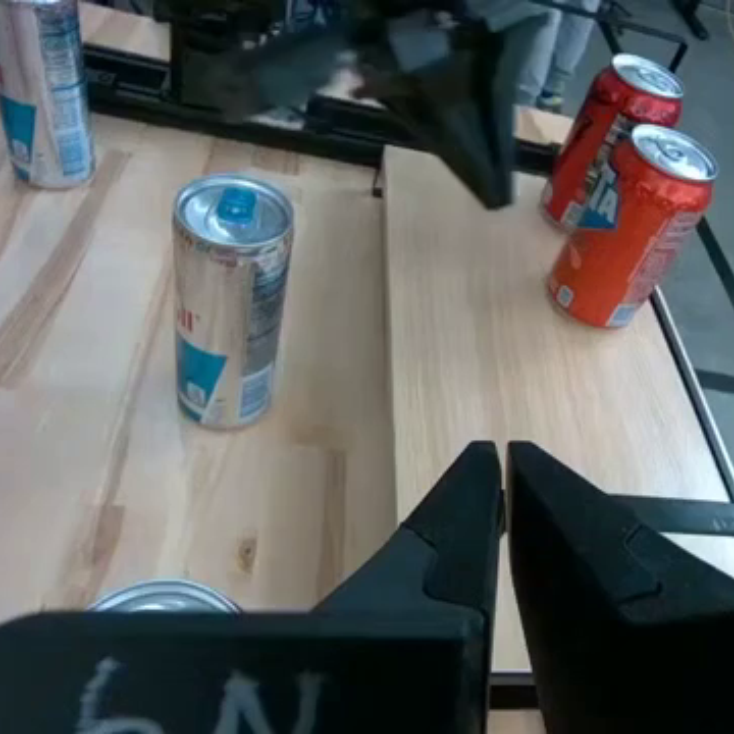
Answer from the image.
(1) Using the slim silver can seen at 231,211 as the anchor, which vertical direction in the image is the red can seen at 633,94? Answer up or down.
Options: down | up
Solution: up
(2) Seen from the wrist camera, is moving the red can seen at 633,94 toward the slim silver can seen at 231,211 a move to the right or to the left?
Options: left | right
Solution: left
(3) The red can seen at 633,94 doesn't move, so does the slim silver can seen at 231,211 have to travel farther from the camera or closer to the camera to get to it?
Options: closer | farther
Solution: farther
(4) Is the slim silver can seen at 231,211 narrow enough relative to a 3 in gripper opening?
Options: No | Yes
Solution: Yes
